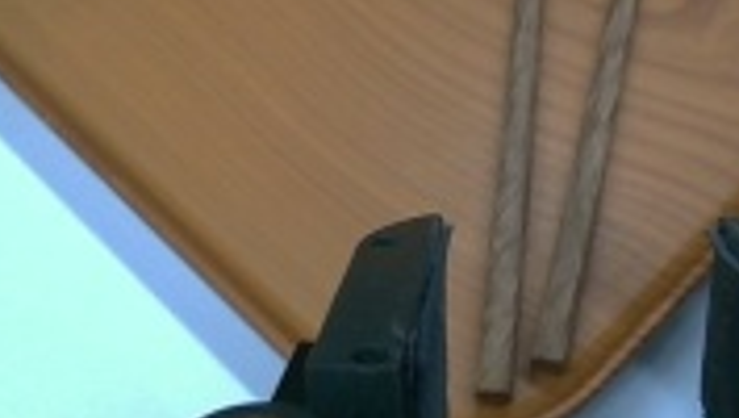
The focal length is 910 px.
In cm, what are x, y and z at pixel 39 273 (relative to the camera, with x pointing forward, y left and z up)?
(19.7, 6.7, -1.4)

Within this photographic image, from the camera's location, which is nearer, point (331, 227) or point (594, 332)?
point (594, 332)

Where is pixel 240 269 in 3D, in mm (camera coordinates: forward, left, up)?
(187, 25, -12)

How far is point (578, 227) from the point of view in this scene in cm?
18.0

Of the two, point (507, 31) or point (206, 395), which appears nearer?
point (206, 395)

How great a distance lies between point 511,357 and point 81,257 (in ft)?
0.30

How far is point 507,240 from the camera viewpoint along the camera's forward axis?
0.593 ft

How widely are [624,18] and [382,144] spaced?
63mm

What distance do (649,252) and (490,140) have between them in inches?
1.67

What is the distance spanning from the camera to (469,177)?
0.19 m

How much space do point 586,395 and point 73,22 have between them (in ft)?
0.50

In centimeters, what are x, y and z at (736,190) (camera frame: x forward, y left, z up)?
(18.0, -7.6, 0.4)

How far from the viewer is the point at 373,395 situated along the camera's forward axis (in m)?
0.08

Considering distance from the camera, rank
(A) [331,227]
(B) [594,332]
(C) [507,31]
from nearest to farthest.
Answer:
1. (B) [594,332]
2. (A) [331,227]
3. (C) [507,31]

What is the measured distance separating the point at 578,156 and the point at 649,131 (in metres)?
0.02

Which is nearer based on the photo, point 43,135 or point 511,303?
point 511,303

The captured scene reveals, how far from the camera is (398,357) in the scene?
0.08 metres

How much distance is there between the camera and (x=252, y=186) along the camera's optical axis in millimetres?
197

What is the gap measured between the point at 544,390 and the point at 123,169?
10.3 centimetres

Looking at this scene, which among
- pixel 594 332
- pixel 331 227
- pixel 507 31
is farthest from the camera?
pixel 507 31

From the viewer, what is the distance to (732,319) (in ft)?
0.30

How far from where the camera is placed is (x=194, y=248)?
0.628 feet

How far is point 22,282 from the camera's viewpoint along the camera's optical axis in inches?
7.72
